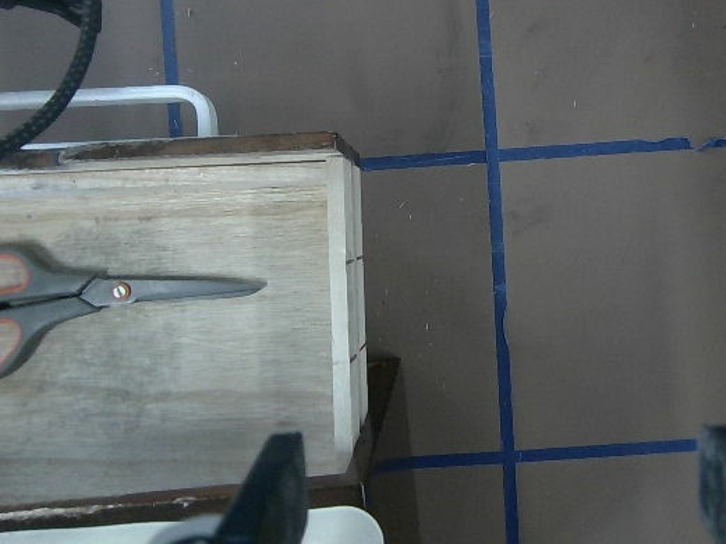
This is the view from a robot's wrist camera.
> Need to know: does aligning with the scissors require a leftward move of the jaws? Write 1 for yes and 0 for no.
1
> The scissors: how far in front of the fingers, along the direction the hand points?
21.7 centimetres.
